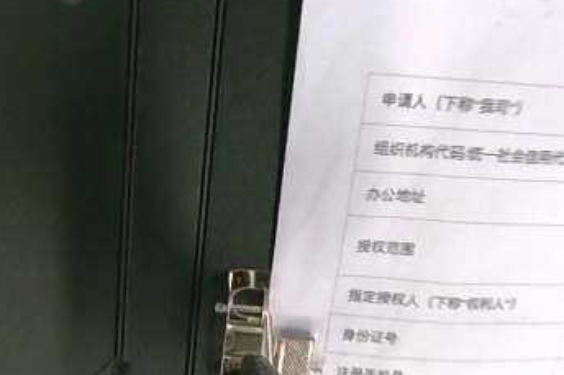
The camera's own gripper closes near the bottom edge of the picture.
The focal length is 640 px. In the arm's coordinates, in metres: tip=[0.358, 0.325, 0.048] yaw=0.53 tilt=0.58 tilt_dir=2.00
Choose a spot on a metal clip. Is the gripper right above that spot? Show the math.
Metal clip: at (246, 302)
Where the gripper would land: (181, 326)
Error right in the picture ≈ 0.018 m
Error up in the picture ≈ 0.007 m
Picture right, in the arm's axes = (cos(yaw), sin(yaw)) = (cos(0.53), sin(0.53)) = (0.863, 0.506)
Picture up, in the arm's axes = (-sin(yaw), cos(yaw)) = (-0.506, 0.863)
Move = error right × picture right + error up × picture up = 0.018 × (0.863, 0.506) + 0.007 × (-0.506, 0.863) = (0.012, 0.015) m
Target = tip + move = (0.358, 0.325) + (0.012, 0.015) = (0.370, 0.340) m
Length of the move = √(0.012² + 0.015²) = 0.019 m
Lined up (within 0.02 m)? 0.019 < 0.02, so yes
